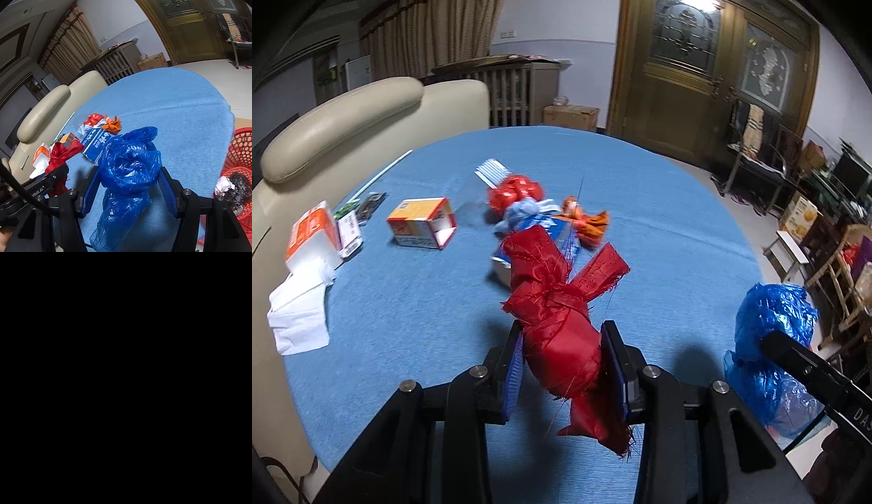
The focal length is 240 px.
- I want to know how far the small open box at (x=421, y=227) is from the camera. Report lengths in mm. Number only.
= 247
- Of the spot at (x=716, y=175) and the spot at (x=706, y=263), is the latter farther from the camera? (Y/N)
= N
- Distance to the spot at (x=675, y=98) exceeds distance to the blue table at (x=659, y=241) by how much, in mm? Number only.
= 1442
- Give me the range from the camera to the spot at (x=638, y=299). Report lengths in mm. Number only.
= 239
